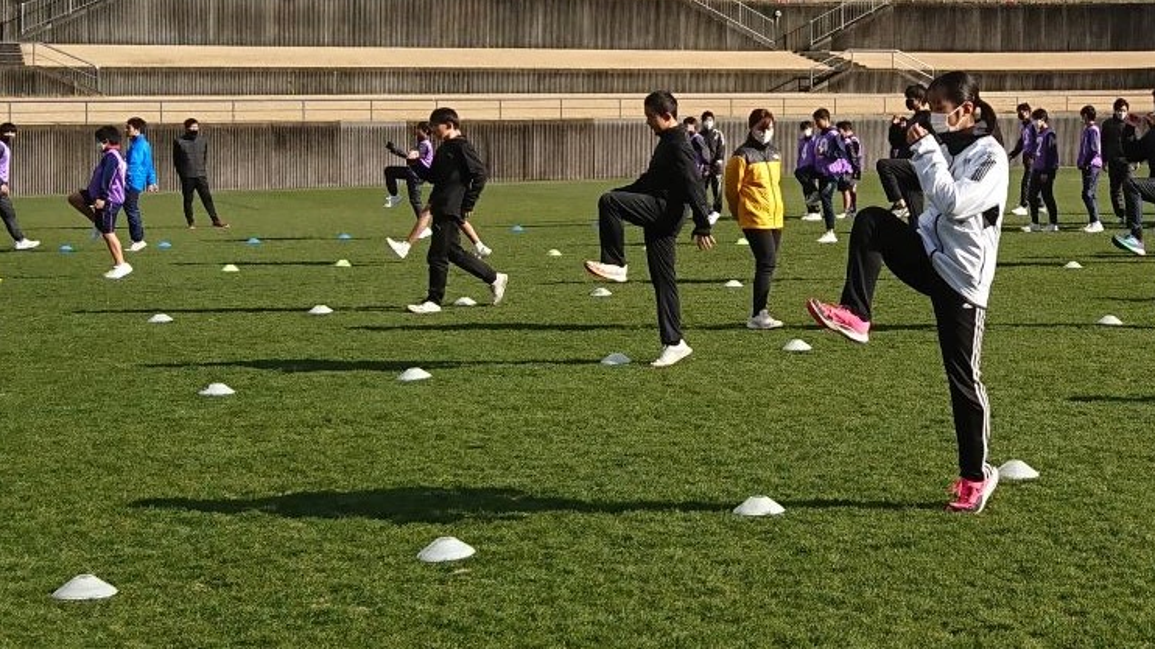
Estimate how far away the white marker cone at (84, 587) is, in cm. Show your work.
Opposite edges: (52, 592), (119, 592)
Actual span ≈ 22.9 cm
Span in pixels = 119 - 52 = 67 px
Focal length ≈ 1980 px
Depth = focal length * actual span / span in pixels = 1980 * 22.9 / 67 = 676.7 cm
